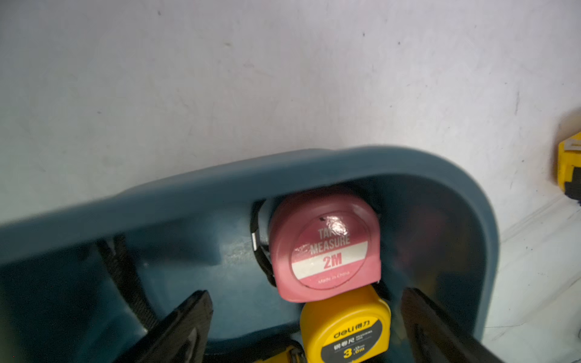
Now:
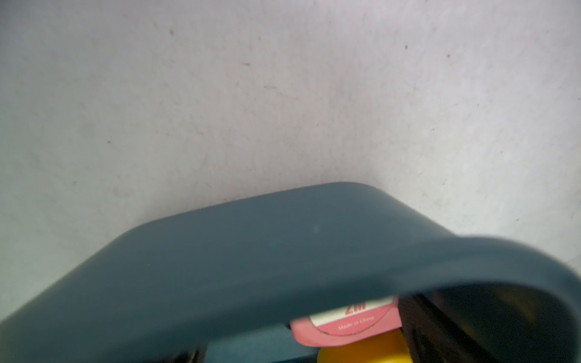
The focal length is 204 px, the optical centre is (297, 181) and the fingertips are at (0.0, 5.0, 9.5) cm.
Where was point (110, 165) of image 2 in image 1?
[100, 135]
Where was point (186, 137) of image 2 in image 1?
[173, 109]
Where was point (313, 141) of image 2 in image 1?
[288, 115]
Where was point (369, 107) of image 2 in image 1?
[335, 85]
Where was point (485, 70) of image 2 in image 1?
[430, 56]
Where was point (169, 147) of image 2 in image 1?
[157, 118]
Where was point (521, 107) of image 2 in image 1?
[461, 89]
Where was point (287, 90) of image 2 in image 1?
[264, 69]
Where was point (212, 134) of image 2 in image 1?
[197, 107]
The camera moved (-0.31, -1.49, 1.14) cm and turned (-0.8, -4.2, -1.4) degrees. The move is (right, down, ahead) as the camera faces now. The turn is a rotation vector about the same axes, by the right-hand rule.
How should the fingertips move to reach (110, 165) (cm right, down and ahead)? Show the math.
Same point in image 1: (100, 135)
Lens distortion: small
Without the rotation = (100, 135) rotated by (0.8, 4.2, 1.4) degrees = (128, 131)
Disparity in y = 131 - 165 = -34 px
Pixels from centre = 131 - 181 = -50 px
Depth = (focal length * move down - pixels from centre * move ahead) / disparity = (204 * (-1.49) - (-50) * 1.14) / (-34) = (-303.96 - (-57)) / (-34) = -246.96 / (-34) = 7.3 cm
Right of the camera = (x - centre x) * depth / focal length = (110 - 297) * 7.3 / 204 = -6.7 cm
Down from the camera = (y - centre y) * depth / focal length = (165 - 181) * 7.3 / 204 = -0.6 cm
From the fingertips = (right, down, depth) - fingertips = (-6.7, -0.6, 7.3) - (0.0, 5.0, 9.5) = (-6.7, -5.6, -2.2) cm
Between the fingers? no
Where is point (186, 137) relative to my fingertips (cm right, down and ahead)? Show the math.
Same point in image 1: (173, 109)
Lens distortion: small
Without the rotation = (173, 109) rotated by (0.8, 4.2, 1.4) degrees = (194, 106)
Disparity in y = 106 - 137 = -31 px
Pixels from centre = 106 - 181 = -75 px
Depth = (focal length * move down - pixels from centre * move ahead) / disparity = (204 * (-1.49) - (-75) * 1.14) / (-31) = (-303.96 - (-85.5)) / (-31) = -218.46 / (-31) = 7.0 cm
Right of the camera = (x - centre x) * depth / focal length = (186 - 297) * 7.0 / 204 = -3.8 cm
Down from the camera = (y - centre y) * depth / focal length = (137 - 181) * 7.0 / 204 = -1.5 cm
From the fingertips = (right, down, depth) - fingertips = (-3.8, -1.5, 7.0) - (0.0, 5.0, 9.5) = (-3.8, -6.5, -2.5) cm
Between the fingers? no
